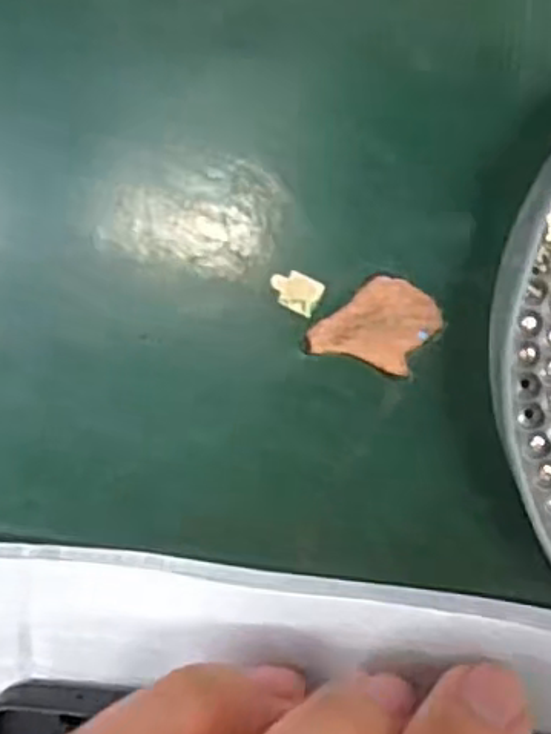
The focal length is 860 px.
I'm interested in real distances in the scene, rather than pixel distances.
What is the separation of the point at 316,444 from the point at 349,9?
73 millimetres

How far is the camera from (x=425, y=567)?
15.0 centimetres

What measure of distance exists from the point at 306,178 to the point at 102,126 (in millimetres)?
35

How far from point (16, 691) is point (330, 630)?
5.7 cm

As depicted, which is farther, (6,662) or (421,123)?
(6,662)

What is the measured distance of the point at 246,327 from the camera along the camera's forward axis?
0.481ft

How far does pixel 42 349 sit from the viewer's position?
0.495ft

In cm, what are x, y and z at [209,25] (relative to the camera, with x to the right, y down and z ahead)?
(-1.1, -5.5, 13.5)

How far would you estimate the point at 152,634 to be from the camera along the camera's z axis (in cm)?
16.2

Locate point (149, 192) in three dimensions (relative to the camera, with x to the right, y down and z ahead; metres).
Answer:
(-0.021, -0.029, 0.143)

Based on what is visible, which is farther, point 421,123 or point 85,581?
point 85,581

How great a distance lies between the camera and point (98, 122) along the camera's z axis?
0.460 feet

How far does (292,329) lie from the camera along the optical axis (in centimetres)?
14.6

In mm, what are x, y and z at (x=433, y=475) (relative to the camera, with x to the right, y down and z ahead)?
(27, 18, 146)

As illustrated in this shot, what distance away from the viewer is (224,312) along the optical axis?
14.6cm

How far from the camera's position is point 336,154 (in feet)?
0.450

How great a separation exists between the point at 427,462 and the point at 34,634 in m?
0.076

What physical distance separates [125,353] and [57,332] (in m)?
0.012

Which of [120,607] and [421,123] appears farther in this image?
[120,607]

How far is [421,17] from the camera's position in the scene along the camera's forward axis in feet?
0.428

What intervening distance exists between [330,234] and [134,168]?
0.034 metres
